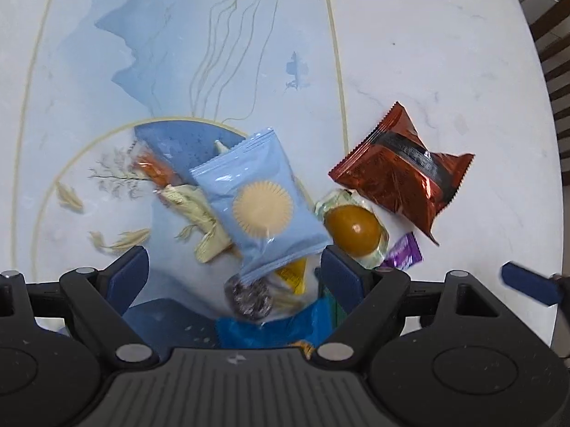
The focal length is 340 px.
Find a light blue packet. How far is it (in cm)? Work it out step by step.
Position in the image: (255, 198)
Opposite edges: (233, 147), (287, 262)
Size in pixels = √((287 − 233)² + (262 − 147)²) = 127 px
Physical size ≈ 8.2 cm
Depth = focal length × physical size / size in pixels = 340 × 8.2 / 127 = 22.0 cm
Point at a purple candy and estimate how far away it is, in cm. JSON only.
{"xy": [405, 254], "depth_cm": 26.0}
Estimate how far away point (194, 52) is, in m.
0.291
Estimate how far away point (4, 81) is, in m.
0.281
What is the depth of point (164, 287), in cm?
25.7
